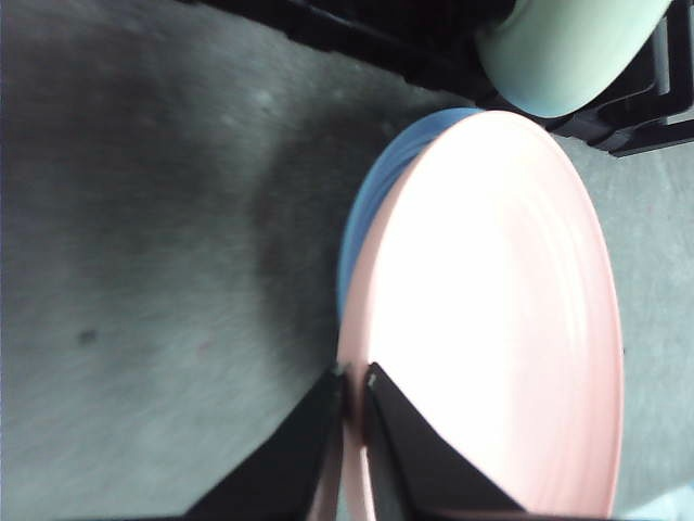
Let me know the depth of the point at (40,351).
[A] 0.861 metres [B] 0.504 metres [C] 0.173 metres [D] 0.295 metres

C

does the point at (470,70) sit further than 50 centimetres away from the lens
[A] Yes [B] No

B

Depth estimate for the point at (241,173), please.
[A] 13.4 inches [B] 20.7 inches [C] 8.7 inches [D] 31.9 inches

C

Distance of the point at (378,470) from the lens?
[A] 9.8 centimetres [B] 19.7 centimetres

A

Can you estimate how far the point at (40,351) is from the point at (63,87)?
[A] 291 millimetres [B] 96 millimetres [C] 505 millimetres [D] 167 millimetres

B

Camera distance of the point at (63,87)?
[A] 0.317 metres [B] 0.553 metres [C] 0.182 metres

C

